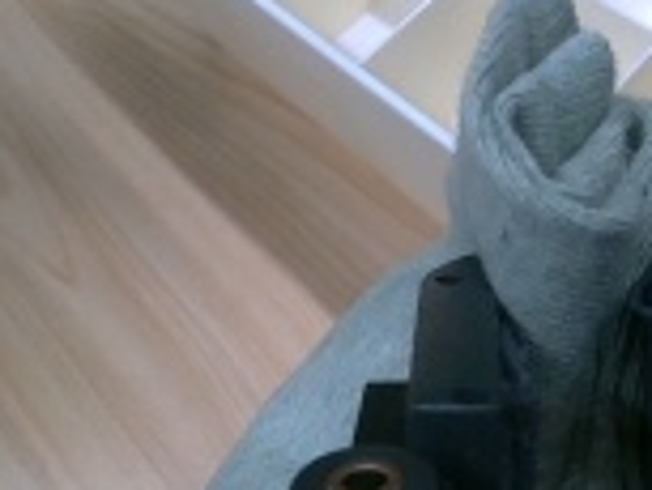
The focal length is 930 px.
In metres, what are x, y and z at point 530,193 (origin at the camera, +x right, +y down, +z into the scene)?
(0.019, -0.005, 0.084)

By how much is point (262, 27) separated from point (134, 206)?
0.304 ft

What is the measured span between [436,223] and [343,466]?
20.9cm

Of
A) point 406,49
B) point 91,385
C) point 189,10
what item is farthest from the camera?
point 189,10

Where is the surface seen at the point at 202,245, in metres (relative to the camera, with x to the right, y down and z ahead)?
(-0.037, 0.000, 0.298)

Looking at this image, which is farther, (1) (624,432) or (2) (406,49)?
(2) (406,49)

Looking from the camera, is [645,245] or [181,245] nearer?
[645,245]

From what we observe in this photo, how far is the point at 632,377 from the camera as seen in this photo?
0.304ft

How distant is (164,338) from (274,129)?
7.6 cm

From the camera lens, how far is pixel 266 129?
1.025 ft

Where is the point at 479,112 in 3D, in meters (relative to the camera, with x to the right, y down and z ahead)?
(0.015, -0.013, 0.088)

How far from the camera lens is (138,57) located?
0.347m

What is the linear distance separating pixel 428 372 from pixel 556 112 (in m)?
0.030

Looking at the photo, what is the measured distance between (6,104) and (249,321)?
139 millimetres

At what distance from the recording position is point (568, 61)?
88mm

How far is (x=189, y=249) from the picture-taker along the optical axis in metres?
0.299

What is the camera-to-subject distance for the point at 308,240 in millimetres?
286

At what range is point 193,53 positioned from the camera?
1.113 feet

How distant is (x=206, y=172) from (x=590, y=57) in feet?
0.760

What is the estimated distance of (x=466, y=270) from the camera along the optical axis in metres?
0.093

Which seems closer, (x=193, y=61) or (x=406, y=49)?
(x=406, y=49)

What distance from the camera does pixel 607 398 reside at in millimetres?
94

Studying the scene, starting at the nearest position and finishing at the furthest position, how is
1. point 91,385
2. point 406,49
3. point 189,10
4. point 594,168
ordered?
point 594,168 → point 406,49 → point 91,385 → point 189,10
